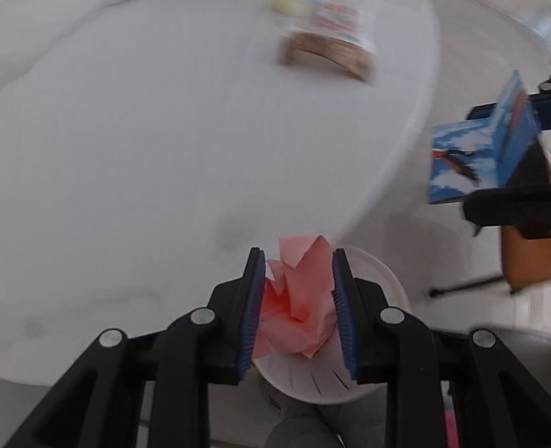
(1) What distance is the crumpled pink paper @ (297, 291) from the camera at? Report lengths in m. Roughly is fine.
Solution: Close to 0.12m.
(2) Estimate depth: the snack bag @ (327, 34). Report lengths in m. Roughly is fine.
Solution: The snack bag @ (327, 34) sits about 0.25m away.
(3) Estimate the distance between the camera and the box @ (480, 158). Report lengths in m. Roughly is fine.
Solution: Somewhere near 0.12m.
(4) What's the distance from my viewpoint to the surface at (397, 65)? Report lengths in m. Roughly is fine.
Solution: About 0.29m from the camera.
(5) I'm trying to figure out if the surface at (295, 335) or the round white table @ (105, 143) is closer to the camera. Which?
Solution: The surface at (295, 335) is nearer.
